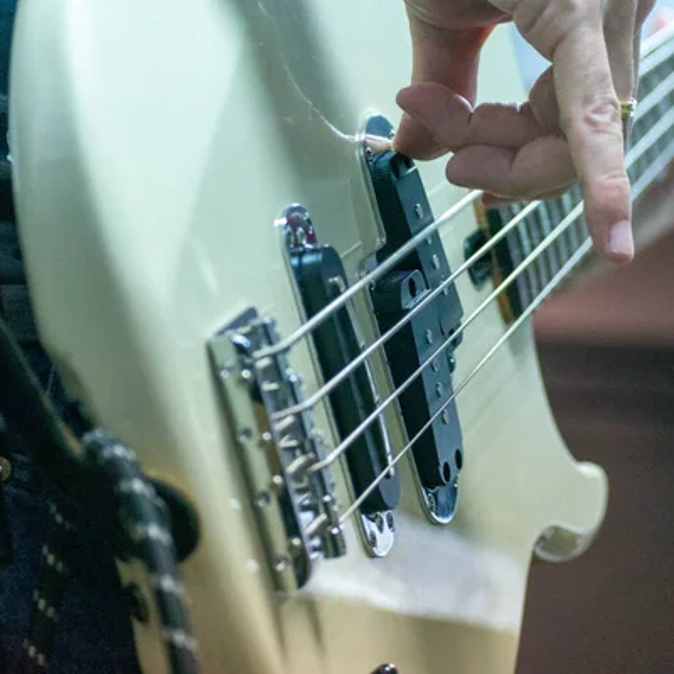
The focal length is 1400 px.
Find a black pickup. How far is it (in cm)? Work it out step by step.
Location: (422, 326)
Edge pixels: (391, 150), (442, 484)
Size in pixels = sqrt((442 - 391)^2 + (484 - 150)^2) = 338 px
Physical size ≈ 11.3 cm
Depth = focal length * physical size / size in pixels = 1400 * 11.3 / 338 = 46.8 cm
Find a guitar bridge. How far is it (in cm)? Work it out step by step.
Location: (278, 452)
Edge pixels: (238, 317), (309, 577)
Size in pixels = sqrt((309 - 238)^2 + (577 - 317)^2) = 270 px
Physical size ≈ 7.4 cm
Depth = focal length * physical size / size in pixels = 1400 * 7.4 / 270 = 38.4 cm
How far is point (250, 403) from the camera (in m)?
0.384
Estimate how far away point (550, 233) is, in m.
0.588
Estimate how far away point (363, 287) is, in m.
0.441
